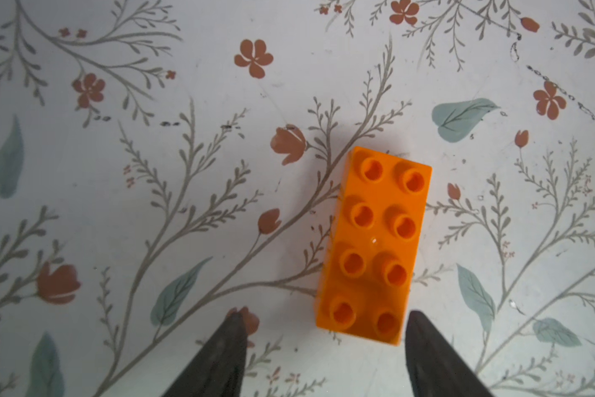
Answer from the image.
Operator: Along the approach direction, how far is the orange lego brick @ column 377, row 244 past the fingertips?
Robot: about 1.7 centimetres
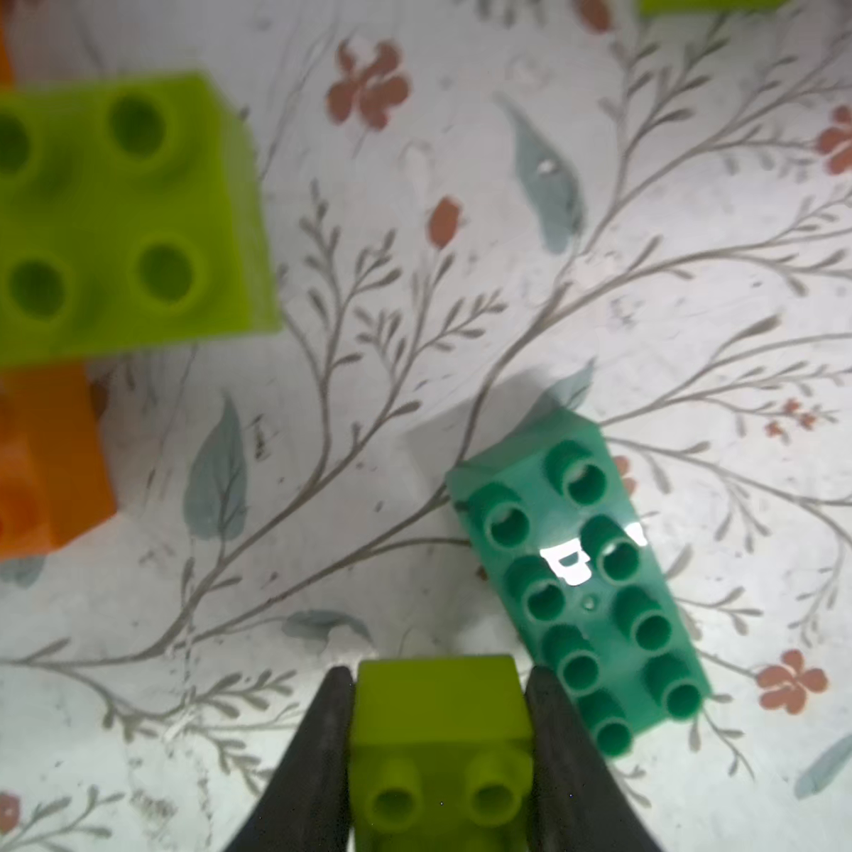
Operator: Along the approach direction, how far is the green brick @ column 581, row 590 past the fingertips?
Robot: about 0.7 centimetres
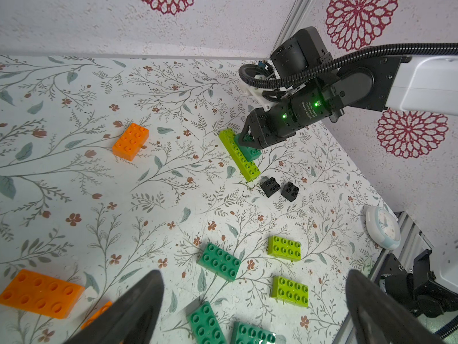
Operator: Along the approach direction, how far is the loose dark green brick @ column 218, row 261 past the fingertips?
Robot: about 15.0 centimetres
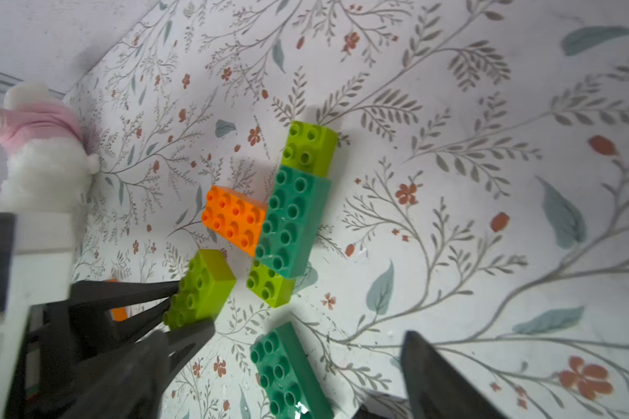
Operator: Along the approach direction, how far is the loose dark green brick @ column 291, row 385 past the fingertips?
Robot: about 5.2 centimetres
